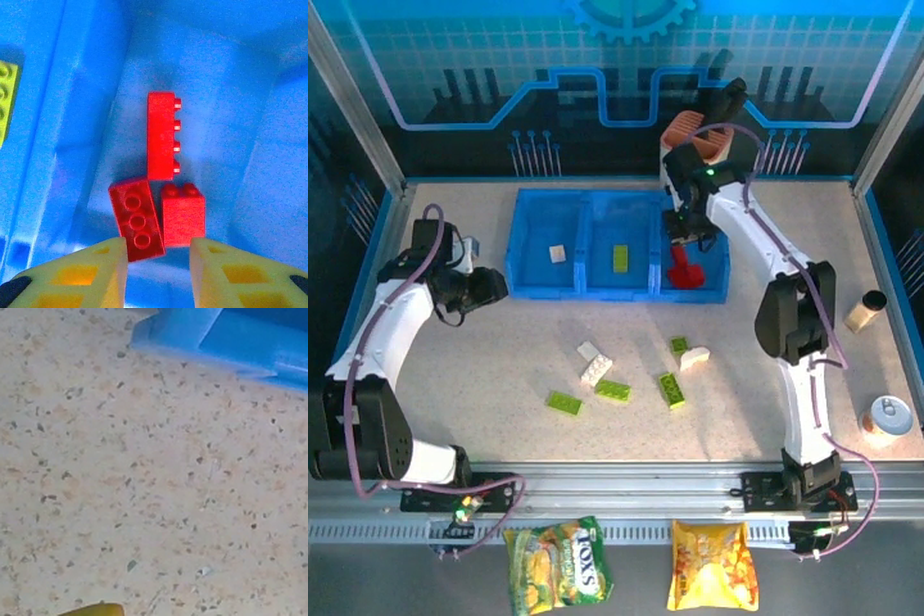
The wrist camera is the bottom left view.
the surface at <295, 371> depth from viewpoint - 178mm.
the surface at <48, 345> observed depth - 208mm.
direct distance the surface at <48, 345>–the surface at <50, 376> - 11mm.
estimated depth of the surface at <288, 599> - 248mm.
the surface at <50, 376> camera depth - 209mm.
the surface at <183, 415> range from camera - 225mm.
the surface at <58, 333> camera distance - 208mm.
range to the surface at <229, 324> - 165mm.
